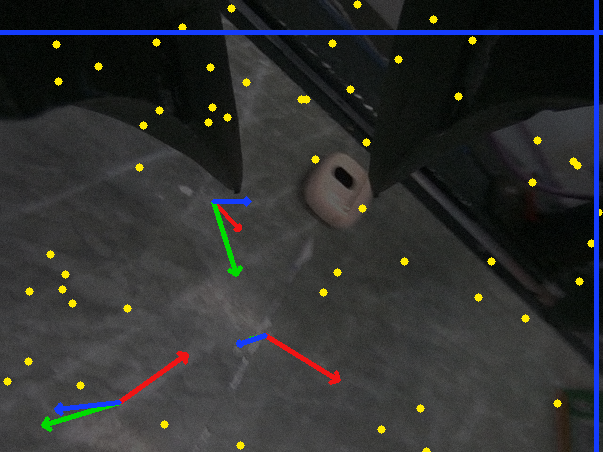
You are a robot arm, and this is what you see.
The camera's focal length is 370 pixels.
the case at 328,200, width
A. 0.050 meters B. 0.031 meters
A
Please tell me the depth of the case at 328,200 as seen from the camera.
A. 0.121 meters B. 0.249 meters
B
